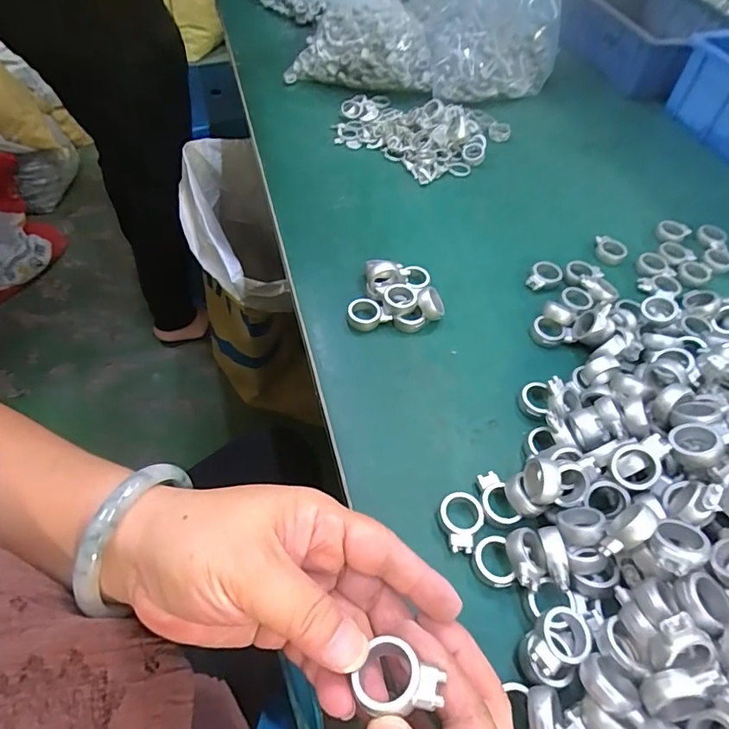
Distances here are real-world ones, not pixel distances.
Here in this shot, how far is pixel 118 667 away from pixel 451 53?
0.66 meters

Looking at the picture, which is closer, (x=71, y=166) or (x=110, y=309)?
(x=110, y=309)

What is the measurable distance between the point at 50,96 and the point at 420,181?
161.3cm

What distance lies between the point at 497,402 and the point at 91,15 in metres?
0.77

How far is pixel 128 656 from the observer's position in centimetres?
19.8

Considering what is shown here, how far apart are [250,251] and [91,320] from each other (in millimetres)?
550

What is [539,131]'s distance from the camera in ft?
1.93

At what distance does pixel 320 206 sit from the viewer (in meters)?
0.47

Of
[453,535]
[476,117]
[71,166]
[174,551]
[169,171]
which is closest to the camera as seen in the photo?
[174,551]

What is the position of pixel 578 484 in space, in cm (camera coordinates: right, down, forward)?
(12.7, 7.2, 29.1)

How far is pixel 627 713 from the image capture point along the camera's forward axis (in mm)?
213

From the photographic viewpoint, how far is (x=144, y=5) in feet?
2.29

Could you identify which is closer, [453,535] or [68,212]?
[453,535]

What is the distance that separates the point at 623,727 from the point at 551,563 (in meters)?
0.07

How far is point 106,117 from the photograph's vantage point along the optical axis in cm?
91.9

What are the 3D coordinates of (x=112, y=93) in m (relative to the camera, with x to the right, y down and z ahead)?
(-0.439, -0.472, 0.851)

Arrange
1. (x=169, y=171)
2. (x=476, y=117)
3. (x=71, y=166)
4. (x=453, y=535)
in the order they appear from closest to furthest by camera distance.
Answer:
(x=453, y=535), (x=476, y=117), (x=169, y=171), (x=71, y=166)

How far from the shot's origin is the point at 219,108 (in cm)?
103.0

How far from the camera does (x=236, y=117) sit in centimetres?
100.5

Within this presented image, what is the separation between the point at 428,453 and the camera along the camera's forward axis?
324mm

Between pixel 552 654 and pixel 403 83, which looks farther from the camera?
pixel 403 83

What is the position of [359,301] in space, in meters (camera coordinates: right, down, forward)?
(-0.004, -0.049, 0.386)

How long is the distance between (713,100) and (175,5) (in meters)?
2.23
